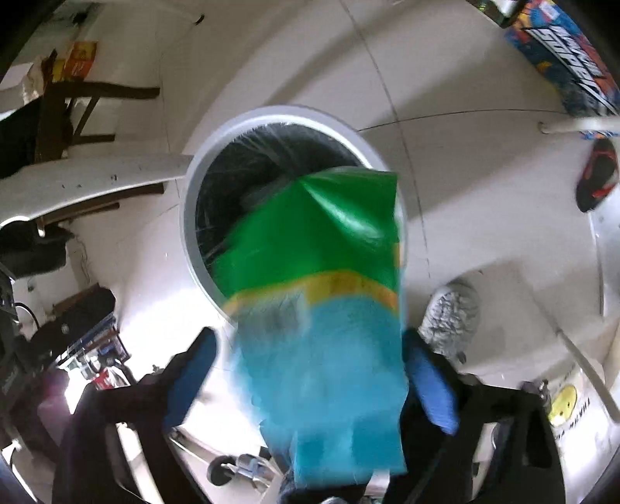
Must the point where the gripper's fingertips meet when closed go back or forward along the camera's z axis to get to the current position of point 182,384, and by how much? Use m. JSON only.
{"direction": "back", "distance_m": 0.059}

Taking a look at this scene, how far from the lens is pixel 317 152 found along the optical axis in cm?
26.8

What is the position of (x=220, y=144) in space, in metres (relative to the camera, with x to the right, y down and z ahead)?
(-0.090, -0.123, 0.211)

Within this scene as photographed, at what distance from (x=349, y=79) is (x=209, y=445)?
7.387 ft

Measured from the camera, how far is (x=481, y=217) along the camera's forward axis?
0.35 meters

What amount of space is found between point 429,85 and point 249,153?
14.20 inches

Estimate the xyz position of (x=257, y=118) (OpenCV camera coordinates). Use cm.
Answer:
(-4.6, -13.2, 18.4)

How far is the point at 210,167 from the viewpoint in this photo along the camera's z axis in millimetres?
236

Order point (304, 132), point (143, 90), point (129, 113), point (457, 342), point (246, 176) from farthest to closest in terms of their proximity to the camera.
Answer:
point (129, 113) > point (143, 90) > point (457, 342) > point (246, 176) > point (304, 132)

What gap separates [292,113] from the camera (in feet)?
0.55

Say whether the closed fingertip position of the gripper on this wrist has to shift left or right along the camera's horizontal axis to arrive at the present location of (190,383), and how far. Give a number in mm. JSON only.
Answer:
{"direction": "left", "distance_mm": 46}

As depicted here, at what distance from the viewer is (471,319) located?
1.194 ft

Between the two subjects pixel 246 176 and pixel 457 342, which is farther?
pixel 457 342

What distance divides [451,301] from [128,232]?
3.666 feet

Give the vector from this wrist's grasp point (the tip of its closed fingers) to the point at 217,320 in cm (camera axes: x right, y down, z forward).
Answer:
(-28.6, 13.8, 57.6)

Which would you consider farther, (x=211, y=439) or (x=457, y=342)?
(x=211, y=439)

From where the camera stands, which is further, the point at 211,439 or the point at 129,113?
the point at 211,439

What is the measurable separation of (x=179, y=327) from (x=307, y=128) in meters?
0.90

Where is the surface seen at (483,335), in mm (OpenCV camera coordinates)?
(394, 159, 414)

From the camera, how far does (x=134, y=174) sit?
0.29m

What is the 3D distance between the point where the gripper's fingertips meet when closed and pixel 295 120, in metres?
0.17

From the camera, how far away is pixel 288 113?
0.558 feet

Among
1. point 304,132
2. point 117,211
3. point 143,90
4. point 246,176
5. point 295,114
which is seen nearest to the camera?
point 295,114

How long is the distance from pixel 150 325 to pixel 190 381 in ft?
3.83

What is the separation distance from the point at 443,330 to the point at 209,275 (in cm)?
40.3

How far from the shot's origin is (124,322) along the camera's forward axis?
1130mm

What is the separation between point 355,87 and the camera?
1.180 feet
